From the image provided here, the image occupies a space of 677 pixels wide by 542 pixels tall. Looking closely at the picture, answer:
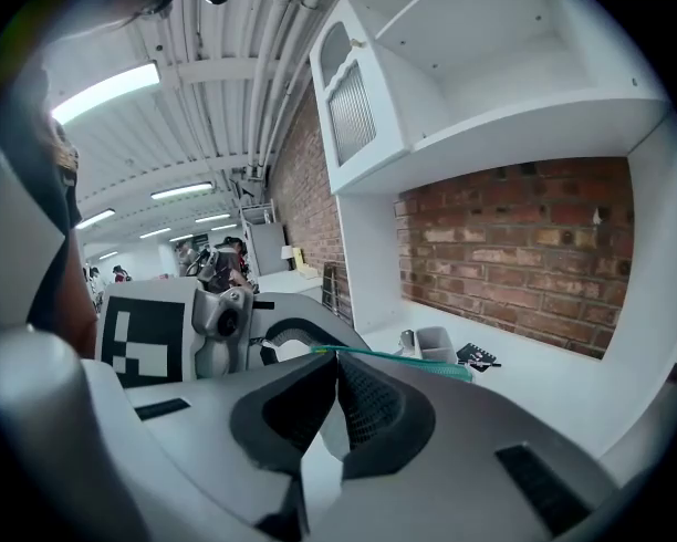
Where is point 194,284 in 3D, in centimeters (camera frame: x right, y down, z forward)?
(-9.3, 0.9, 8.8)

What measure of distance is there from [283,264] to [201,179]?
225.9 cm

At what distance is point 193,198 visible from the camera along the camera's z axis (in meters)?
2.83

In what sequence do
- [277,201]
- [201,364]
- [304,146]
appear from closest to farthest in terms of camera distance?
1. [201,364]
2. [304,146]
3. [277,201]

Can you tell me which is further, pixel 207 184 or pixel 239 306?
pixel 207 184

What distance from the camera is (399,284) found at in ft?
2.21

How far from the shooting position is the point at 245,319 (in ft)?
0.36

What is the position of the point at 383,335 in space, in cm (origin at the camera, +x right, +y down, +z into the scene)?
(16.4, 23.7, 57.8)

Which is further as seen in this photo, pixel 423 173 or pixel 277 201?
pixel 277 201

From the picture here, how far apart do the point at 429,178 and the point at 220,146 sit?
123.44 inches

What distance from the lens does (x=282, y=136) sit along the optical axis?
181.9cm

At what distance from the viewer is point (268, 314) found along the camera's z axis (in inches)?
4.73

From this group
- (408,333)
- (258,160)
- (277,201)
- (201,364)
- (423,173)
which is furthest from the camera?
(277,201)

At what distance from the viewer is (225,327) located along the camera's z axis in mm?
92

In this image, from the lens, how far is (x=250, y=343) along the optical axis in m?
0.11

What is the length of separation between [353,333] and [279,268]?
253.1 cm

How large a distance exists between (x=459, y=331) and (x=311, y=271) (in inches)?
58.04

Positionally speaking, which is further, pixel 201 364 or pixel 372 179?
pixel 372 179

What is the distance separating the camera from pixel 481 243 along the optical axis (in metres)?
0.41

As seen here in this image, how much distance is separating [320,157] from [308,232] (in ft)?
2.56

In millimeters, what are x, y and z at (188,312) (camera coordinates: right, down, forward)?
(-89, 25, 78)

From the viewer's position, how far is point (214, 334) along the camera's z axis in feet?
0.28

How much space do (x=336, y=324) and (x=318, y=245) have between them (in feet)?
4.82
